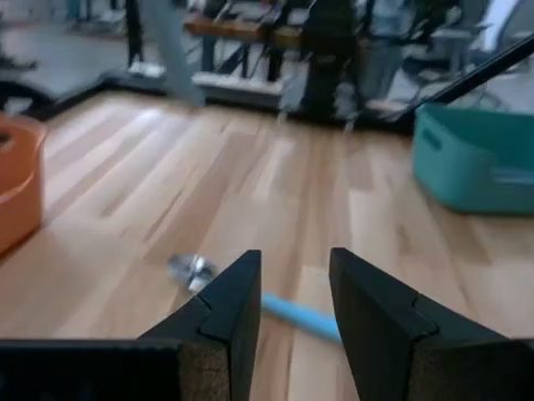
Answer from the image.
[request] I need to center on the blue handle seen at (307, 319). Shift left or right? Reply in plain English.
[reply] To reach the blue handle seen at (307, 319), the hand has to go right.
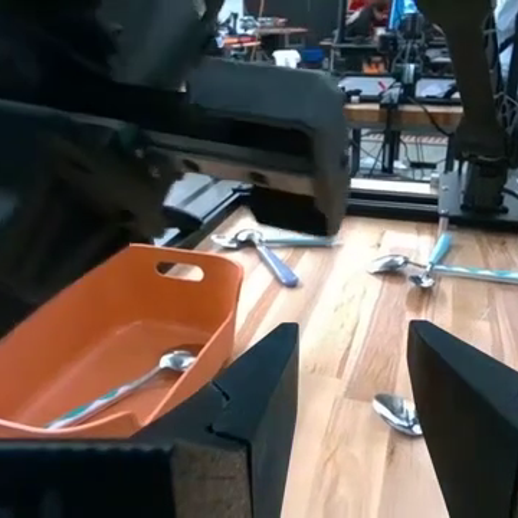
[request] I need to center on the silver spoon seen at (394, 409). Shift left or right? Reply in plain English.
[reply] To reach the silver spoon seen at (394, 409), the hand has to go right.
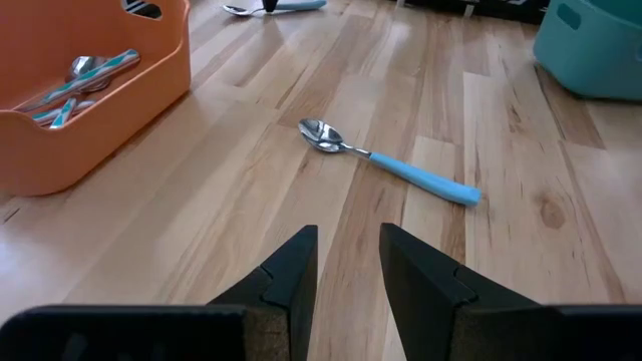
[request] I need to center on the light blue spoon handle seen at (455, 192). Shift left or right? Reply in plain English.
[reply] To reach the light blue spoon handle seen at (455, 192), the hand has to go right.
